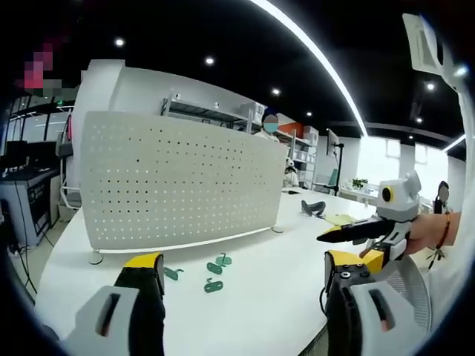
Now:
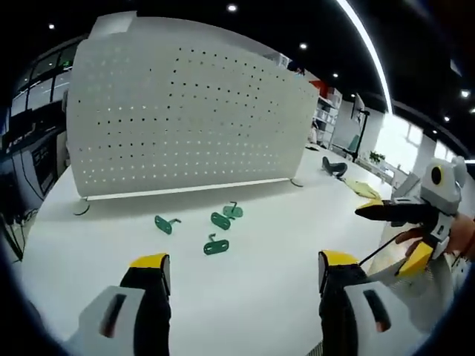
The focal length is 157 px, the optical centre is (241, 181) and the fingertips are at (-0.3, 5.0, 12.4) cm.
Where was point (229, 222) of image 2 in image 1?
[221, 269]
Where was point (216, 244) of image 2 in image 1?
[213, 284]
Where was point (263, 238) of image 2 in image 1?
[250, 278]
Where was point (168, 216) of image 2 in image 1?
[173, 267]
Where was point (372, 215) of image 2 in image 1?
[333, 239]
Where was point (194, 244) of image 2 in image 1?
[195, 286]
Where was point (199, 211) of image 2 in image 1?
[196, 262]
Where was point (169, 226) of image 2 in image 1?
[175, 274]
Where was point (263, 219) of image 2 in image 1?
[249, 264]
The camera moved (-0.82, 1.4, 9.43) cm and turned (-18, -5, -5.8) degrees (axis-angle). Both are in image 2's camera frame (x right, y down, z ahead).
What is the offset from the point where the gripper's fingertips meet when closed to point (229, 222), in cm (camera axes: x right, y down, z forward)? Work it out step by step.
In image 1: (221, 269)
Lens distortion: too large to triangulate
Depth ≈ 29.0 cm
Right of the camera ≈ -2.2 cm
Down from the camera ≈ 7.8 cm
Offset = (right, down, depth) - fingertips = (-2.2, 7.8, 29.0) - (-0.3, 5.0, 12.4) = (-1.9, 2.8, 16.6) cm
If I closed now, would that point be between the fingertips? no
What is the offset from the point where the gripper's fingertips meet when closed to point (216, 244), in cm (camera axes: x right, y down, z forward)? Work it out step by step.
In image 1: (213, 284)
Lens distortion: too large to triangulate
Depth ≈ 23.8 cm
Right of the camera ≈ -4.0 cm
Down from the camera ≈ 10.2 cm
Offset = (right, down, depth) - fingertips = (-4.0, 10.2, 23.8) - (-0.3, 5.0, 12.4) = (-3.7, 5.2, 11.4) cm
If I closed now, would that point be between the fingertips? no
